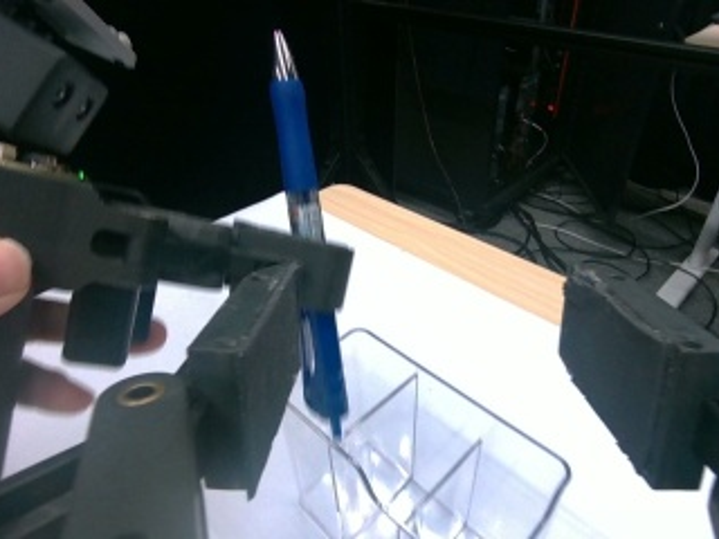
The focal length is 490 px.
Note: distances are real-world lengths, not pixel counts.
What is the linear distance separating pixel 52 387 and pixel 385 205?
498 mm

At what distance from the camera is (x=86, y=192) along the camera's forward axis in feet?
0.403

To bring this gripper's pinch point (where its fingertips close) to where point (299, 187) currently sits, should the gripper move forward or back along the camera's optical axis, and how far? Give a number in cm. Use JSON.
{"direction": "forward", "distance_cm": 5.8}

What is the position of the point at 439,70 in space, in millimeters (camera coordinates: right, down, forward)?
(239, -591, 1437)

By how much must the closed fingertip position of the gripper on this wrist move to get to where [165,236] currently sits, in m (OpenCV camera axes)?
(-0.069, -0.015, 0.026)

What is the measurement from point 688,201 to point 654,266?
1.405ft

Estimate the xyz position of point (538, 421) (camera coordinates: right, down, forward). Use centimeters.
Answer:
(12.3, 10.5, 33.0)

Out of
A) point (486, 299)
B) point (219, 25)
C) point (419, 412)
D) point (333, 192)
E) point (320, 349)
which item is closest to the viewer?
point (320, 349)

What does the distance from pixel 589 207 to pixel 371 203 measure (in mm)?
1470

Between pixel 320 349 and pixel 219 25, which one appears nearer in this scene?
pixel 320 349

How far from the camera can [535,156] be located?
189.9cm

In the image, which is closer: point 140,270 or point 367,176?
point 140,270

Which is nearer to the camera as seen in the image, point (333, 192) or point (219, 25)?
point (333, 192)

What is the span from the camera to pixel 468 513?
0.277 meters

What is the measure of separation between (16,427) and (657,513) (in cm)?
41.8

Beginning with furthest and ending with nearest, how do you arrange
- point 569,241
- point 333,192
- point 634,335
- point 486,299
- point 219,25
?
point 569,241 > point 219,25 > point 333,192 > point 486,299 > point 634,335

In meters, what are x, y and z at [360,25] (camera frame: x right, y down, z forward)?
(0.005, -0.698, 1.394)

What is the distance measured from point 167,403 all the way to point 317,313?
113mm

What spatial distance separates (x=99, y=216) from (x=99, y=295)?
0.097 ft

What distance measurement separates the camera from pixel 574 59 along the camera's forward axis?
1.747 m

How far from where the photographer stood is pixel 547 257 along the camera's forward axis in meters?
1.566

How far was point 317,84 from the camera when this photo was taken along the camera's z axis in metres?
1.459

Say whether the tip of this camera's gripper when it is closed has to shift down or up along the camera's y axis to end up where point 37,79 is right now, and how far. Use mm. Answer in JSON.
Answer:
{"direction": "up", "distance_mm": 59}

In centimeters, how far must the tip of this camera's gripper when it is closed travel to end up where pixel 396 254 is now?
39.5

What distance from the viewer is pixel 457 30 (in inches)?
44.49

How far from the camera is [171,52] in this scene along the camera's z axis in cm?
107.9

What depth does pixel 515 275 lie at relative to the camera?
496 millimetres
